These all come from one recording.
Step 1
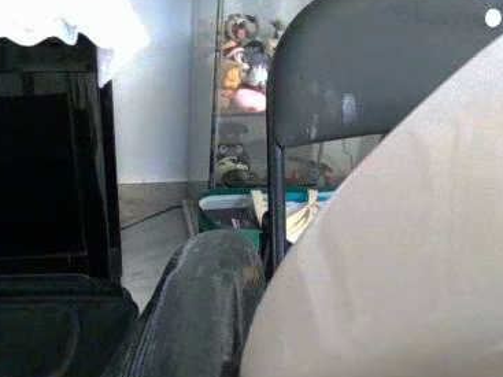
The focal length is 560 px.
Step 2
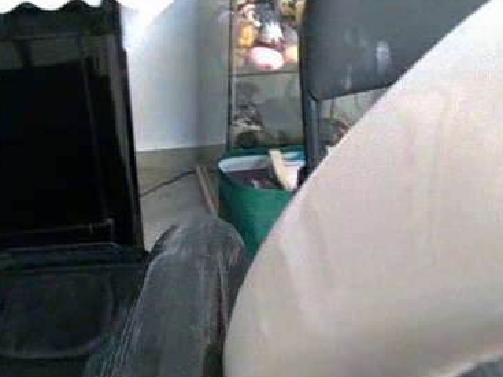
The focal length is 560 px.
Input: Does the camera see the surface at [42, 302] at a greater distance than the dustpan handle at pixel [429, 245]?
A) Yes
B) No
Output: A
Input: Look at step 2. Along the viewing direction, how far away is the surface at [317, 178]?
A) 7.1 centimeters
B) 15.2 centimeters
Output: A
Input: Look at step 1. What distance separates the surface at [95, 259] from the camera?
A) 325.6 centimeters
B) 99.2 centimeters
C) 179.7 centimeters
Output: B
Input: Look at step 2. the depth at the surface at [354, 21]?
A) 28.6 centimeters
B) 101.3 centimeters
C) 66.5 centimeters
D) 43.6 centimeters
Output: C
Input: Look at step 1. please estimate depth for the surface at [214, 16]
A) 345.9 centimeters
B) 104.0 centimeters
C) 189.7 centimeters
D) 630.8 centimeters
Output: B
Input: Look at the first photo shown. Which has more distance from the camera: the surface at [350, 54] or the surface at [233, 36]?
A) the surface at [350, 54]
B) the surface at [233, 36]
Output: B
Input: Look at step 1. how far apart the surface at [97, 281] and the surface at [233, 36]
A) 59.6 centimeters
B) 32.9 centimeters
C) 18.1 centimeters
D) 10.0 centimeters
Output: A
